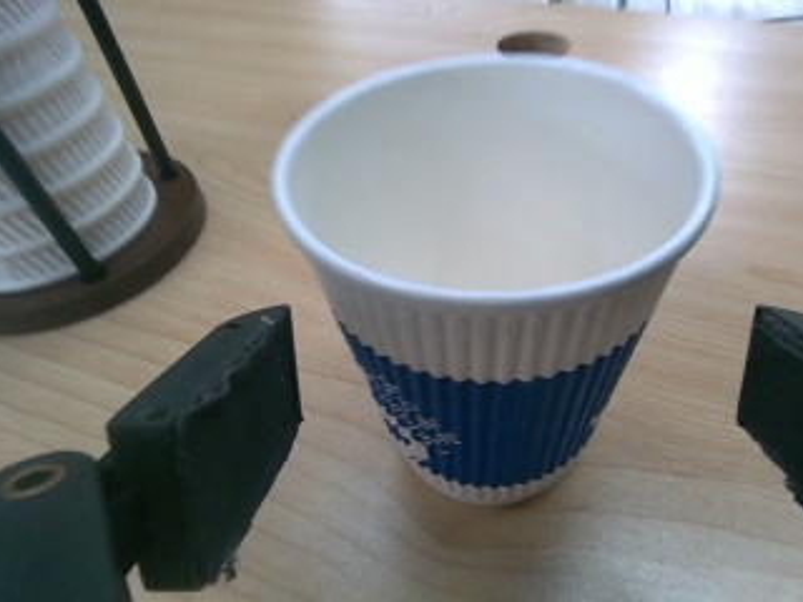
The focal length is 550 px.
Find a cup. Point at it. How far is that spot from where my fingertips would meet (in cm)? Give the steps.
Where the fingertips would meet: at (513, 342), depth ≈ 11.2 cm
Cup: at (493, 199), depth ≈ 14.4 cm
Ahead = object depth − fingertip depth = 14.4 − 11.2 = 3.2 cm
Right of the fingertips ≈ -0.3 cm
Down from the fingertips ≈ -3.5 cm
Total distance = √(ahead² + right² + down²) = √(3.2² + (-0.3)² + (-3.5)²) = 4.8 cm
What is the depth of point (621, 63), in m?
0.333
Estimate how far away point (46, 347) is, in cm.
18.9
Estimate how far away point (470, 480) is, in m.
0.130
